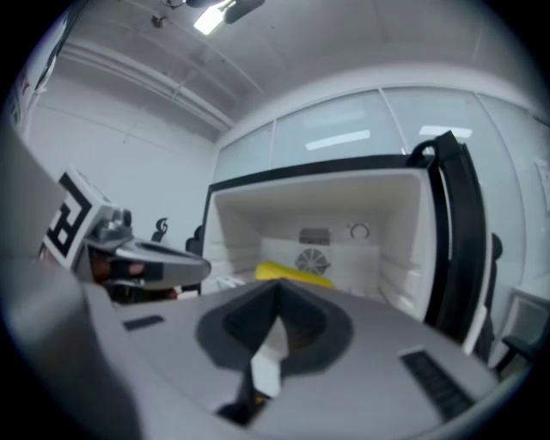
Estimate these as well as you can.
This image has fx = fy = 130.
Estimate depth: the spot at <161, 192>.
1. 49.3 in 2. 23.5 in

1

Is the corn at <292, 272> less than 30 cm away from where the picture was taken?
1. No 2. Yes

2

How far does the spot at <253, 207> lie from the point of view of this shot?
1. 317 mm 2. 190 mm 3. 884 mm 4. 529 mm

1

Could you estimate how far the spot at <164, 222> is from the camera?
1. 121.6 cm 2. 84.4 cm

1

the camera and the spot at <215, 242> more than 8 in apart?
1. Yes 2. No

1

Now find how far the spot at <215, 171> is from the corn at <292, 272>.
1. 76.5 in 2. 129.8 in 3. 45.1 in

1

